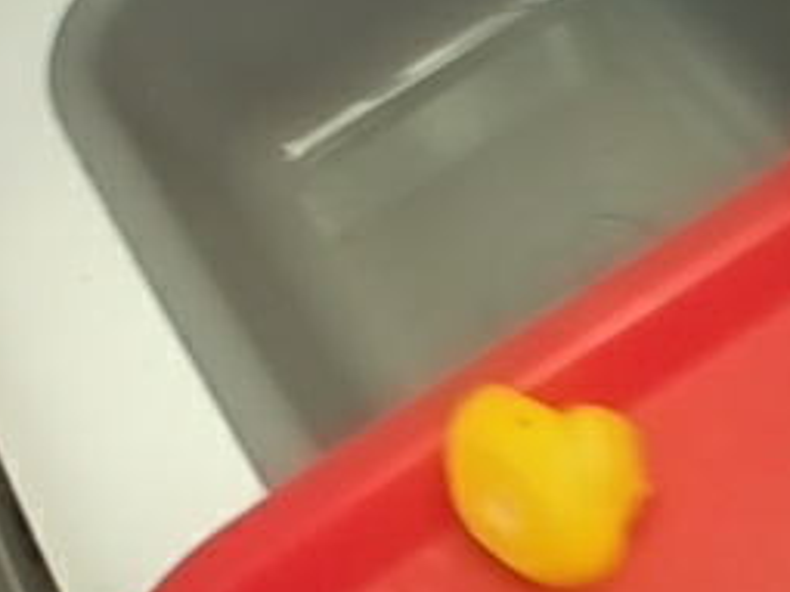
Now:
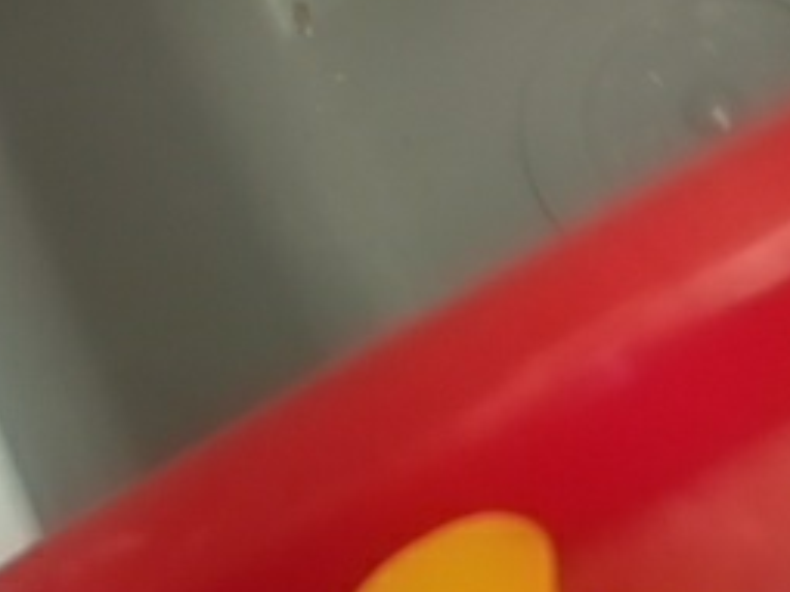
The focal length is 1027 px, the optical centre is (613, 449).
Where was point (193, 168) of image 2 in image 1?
[305, 331]
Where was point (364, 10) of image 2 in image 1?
[389, 234]
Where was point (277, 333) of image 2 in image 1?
[367, 421]
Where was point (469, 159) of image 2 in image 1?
[467, 315]
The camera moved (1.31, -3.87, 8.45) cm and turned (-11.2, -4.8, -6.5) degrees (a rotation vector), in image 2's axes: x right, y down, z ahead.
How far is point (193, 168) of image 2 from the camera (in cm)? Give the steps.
In image 1: (305, 331)
Lens distortion: small
Without the rotation = (305, 331) rotated by (11.2, 4.8, 6.5) degrees = (412, 95)
Parallax in x = 412 - 193 = 219 px
Pixels from centre = 412 - 613 = -201 px
Depth = (focal length * move right - pixels from centre * move ahead) / parallax = (1027 * 1.31 - (-201) * 8.45) / 219 = (1345.37 - (-1698.45)) / 219 = 3043.82 / 219 = 13.9 cm
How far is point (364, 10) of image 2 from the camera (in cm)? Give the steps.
In image 1: (389, 234)
Lens distortion: small
Without the rotation = (389, 234) rotated by (11.2, 4.8, 6.5) degrees = (505, -3)
Parallax in x = 505 - 364 = 141 px
Pixels from centre = 505 - 613 = -108 px
Depth = (focal length * move right - pixels from centre * move ahead) / parallax = (1027 * 1.31 - (-108) * 8.45) / 141 = (1345.37 - (-912.6)) / 141 = 2257.97 / 141 = 16.0 cm
